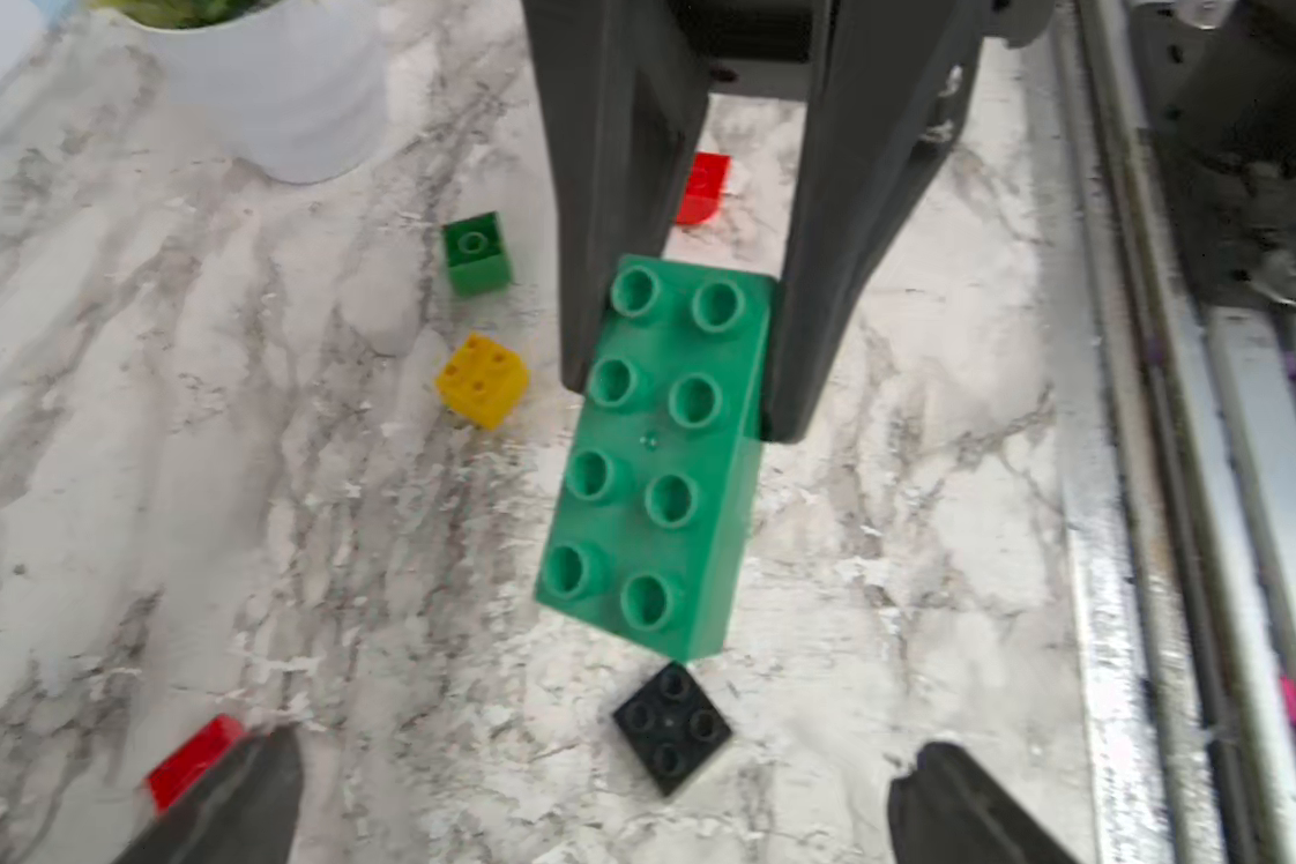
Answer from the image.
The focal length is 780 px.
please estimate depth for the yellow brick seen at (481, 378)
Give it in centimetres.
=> 35.6 cm
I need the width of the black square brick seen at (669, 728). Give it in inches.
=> 1.3 in
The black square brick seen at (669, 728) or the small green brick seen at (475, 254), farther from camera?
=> the small green brick
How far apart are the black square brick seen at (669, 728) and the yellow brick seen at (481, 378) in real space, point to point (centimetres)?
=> 15.7 cm
